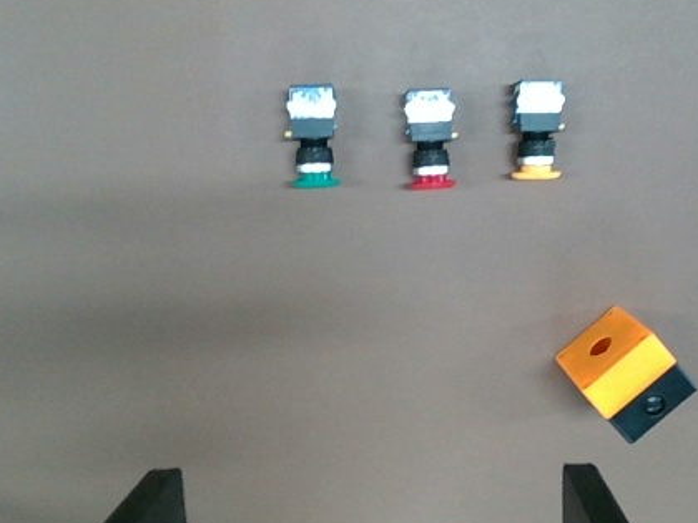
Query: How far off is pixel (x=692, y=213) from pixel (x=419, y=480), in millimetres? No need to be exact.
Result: ~338 mm
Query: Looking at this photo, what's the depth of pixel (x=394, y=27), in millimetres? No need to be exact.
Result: It's 494 mm away.
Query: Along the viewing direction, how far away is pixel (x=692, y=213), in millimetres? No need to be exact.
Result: Around 525 mm.
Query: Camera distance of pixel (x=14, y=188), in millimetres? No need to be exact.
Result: Close to 525 mm.
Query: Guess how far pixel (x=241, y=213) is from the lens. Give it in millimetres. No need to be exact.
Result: Around 529 mm.
